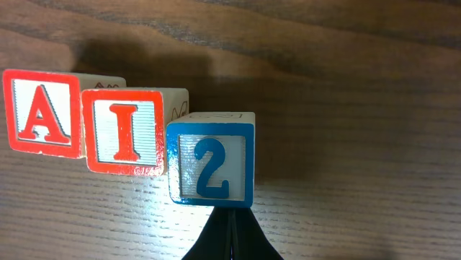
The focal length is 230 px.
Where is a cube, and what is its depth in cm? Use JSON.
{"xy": [128, 113], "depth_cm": 7.9}
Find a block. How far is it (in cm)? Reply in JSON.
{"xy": [210, 136], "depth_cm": 7.6}
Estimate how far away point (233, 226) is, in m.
0.071
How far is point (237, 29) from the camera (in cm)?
9.9
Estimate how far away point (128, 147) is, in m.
0.081
